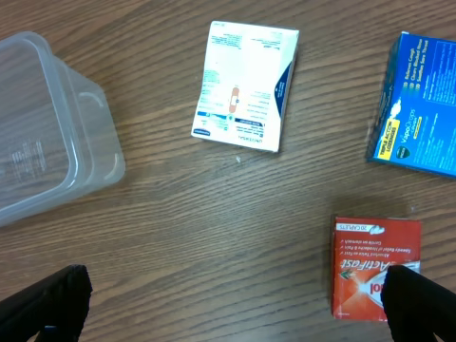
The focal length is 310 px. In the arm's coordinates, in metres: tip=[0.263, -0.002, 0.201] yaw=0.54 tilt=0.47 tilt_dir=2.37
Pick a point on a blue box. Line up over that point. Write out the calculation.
Blue box: pixel (442, 71)
Spot straight below the gripper: (260, 209)
Error right in the image ≈ 0.154 m
Error up in the image ≈ 0.122 m
Image right, in the arm's axes = (cos(yaw), sin(yaw)) = (cos(0.54), sin(0.54)) = (0.858, 0.514)
Image up, in the arm's axes = (-sin(yaw), cos(yaw)) = (-0.514, 0.858)
Move = error right × image right + error up × image up = 0.154 × (0.858, 0.514) + 0.122 × (-0.514, 0.858) = (0.069, 0.184) m
Goal = tip + move = (0.263, -0.002) + (0.069, 0.184) = (0.332, 0.182) m
Distance to move = √(0.069² + 0.184²) = 0.197 m
Already lined up (within 0.02 m)? 0.197 ≥ 0.02, so no
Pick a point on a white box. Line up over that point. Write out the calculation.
White box: pixel (250, 55)
Spot straight below the gripper: (260, 209)
Error right in the image ≈ -0.008 m
Error up in the image ≈ 0.141 m
Image right, in the arm's axes = (cos(yaw), sin(yaw)) = (cos(0.54), sin(0.54)) = (0.858, 0.514)
Image up, in the arm's axes = (-sin(yaw), cos(yaw)) = (-0.514, 0.858)
Move = error right × image right + error up × image up = -0.008 × (0.858, 0.514) + 0.141 × (-0.514, 0.858) = (-0.079, 0.117) m
Goal = tip + move = (0.263, -0.002) + (-0.079, 0.117) = (0.184, 0.115) m
Distance to move = √((-0.079)² + 0.117²) = 0.141 m
Already lined up (within 0.02 m)? 0.141 ≥ 0.02, so no
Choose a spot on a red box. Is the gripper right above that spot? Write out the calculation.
Red box: pixel (377, 242)
Spot straight below the gripper: (260, 209)
Error right in the image ≈ 0.101 m
Error up in the image ≈ -0.023 m
Image right, in the arm's axes = (cos(yaw), sin(yaw)) = (cos(0.54), sin(0.54)) = (0.858, 0.514)
Image up, in the arm's axes = (-sin(yaw), cos(yaw)) = (-0.514, 0.858)
Move = error right × image right + error up × image up = 0.101 × (0.858, 0.514) + (-0.023) × (-0.514, 0.858) = (0.098, 0.032) m
Goal = tip + move = (0.263, -0.002) + (0.098, 0.032) = (0.361, 0.030) m
Distance to move = √(0.098² + 0.032²) = 0.103 m
Lined up (within 0.02 m)? 0.103 ≥ 0.02, so no
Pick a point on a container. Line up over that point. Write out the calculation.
Container: pixel (27, 153)
Spot straight below the gripper: (260, 209)
Error right in the image ≈ -0.267 m
Error up in the image ≈ 0.058 m
Image right, in the arm's axes = (cos(yaw), sin(yaw)) = (cos(0.54), sin(0.54)) = (0.858, 0.514)
Image up, in the arm's axes = (-sin(yaw), cos(yaw)) = (-0.514, 0.858)
Move = error right × image right + error up × image up = -0.267 × (0.858, 0.514) + 0.058 × (-0.514, 0.858) = (-0.259, -0.087) m
Goal = tip + move = (0.263, -0.002) + (-0.259, -0.087) = (0.004, -0.089) m
Distance to move = √((-0.259)² + (-0.087)²) = 0.273 m
Already lined up (within 0.02 m)? 0.273 ≥ 0.02, so no
